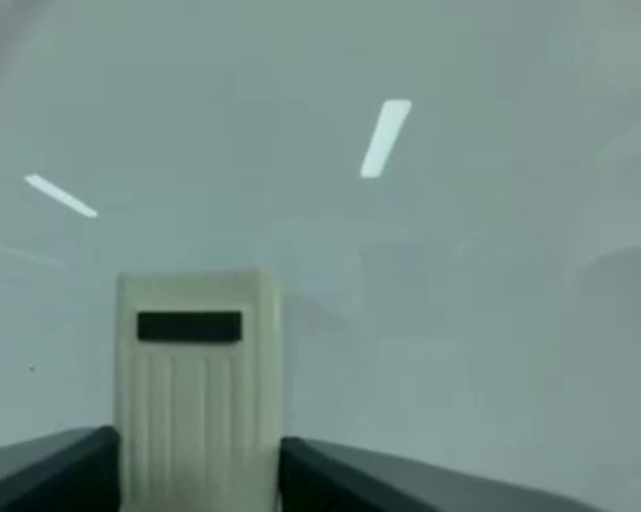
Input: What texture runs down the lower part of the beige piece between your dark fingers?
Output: Vertical ridges
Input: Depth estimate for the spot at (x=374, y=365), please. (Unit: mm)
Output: around 148 millimeters
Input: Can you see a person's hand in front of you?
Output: No, there isn't one.
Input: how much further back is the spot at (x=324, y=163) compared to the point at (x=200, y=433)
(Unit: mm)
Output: around 86 millimeters
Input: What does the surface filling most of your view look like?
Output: Smooth, glossy and pale grey
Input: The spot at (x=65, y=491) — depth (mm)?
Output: around 53 millimeters
